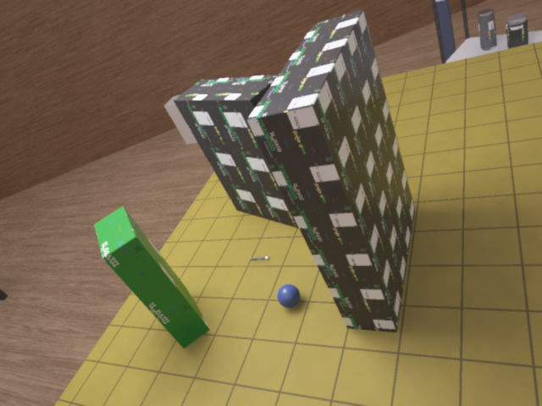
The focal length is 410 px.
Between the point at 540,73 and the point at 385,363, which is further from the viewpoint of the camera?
the point at 540,73

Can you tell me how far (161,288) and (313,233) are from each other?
0.713ft

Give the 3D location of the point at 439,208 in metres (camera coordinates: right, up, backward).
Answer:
(0.227, -0.007, -0.560)

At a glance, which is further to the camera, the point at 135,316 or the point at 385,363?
the point at 135,316

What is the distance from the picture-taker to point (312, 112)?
29.5 centimetres

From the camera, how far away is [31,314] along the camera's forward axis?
2.294 meters

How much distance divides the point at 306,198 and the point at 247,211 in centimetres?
37.4

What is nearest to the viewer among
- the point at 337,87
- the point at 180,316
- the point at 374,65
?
the point at 337,87

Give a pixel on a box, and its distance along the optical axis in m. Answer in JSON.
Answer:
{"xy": [150, 277], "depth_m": 0.482}

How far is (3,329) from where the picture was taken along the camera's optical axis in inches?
90.01

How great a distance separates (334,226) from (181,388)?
0.956ft

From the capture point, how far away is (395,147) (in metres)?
0.498

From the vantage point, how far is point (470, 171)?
59.2cm

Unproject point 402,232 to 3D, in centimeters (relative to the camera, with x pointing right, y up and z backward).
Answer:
(15.9, -3.5, -50.1)

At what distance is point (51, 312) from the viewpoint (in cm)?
223.2

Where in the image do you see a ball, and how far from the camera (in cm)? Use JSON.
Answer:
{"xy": [288, 295], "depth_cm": 51.0}

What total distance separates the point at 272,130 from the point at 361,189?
106 millimetres

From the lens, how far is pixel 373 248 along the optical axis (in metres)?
0.392

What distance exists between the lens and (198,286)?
631 mm
